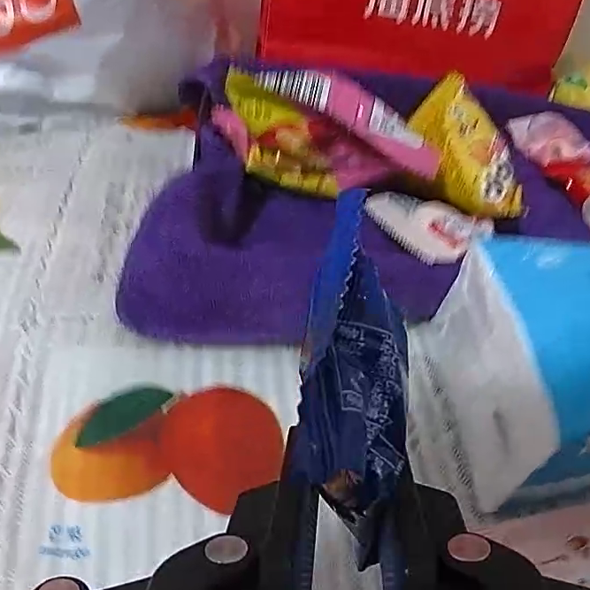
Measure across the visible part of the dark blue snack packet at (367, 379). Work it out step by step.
True size: about 2.0 cm
Opposite edges: (302, 372), (406, 384)
Size in the image = sqrt((406 - 302)^2 + (384 - 372)^2) = 105 px
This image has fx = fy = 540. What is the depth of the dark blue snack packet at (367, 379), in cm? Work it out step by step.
Distance = focal length * true size / size in the image = 540 * 2.0 / 105 = 10.3 cm
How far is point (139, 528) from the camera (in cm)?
15.4
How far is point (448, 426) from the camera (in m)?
0.202
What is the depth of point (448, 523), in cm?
8.4
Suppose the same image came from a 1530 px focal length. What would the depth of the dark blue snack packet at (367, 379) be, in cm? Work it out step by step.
Distance = focal length * true size / size in the image = 1530 * 2.0 / 105 = 29.1 cm
